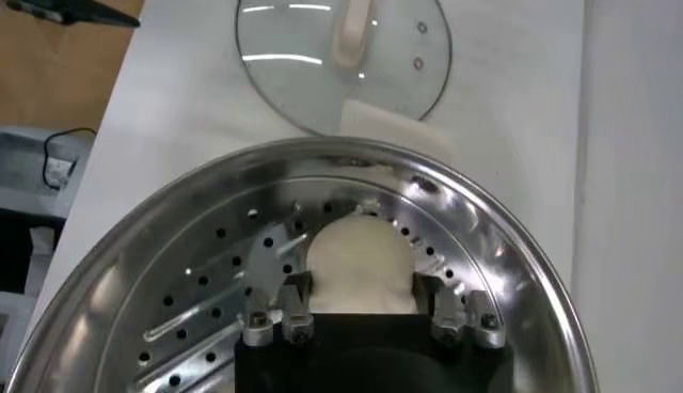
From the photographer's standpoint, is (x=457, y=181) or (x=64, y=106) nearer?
(x=457, y=181)

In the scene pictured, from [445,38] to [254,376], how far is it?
483 mm

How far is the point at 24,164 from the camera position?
0.910 metres

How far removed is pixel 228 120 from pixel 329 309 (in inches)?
10.61

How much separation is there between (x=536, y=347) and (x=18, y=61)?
4.847 feet

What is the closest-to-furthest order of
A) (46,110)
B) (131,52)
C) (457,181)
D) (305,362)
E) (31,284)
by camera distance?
(305,362)
(457,181)
(131,52)
(31,284)
(46,110)

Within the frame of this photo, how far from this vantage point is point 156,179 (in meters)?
0.377

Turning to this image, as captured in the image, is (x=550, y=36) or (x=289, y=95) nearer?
(x=289, y=95)

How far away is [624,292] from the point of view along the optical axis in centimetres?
45.3

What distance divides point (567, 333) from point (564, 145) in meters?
0.375

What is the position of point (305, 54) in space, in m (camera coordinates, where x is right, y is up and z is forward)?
(-0.049, 0.178, 0.434)

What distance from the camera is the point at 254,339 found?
142 millimetres

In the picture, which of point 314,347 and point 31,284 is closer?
point 314,347

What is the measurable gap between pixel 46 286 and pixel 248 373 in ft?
1.108

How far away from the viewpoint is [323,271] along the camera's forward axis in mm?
232

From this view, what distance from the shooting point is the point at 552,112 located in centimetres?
49.4

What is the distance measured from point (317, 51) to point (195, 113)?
166 millimetres

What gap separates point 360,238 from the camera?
237 millimetres

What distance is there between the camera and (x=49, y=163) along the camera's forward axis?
92.0 centimetres

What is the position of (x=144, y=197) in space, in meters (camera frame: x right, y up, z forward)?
(-0.215, 0.001, 0.372)

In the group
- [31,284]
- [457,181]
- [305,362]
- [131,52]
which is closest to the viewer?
[305,362]

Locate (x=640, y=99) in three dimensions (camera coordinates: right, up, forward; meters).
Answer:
(0.429, 0.142, 0.503)

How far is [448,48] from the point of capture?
1.562ft
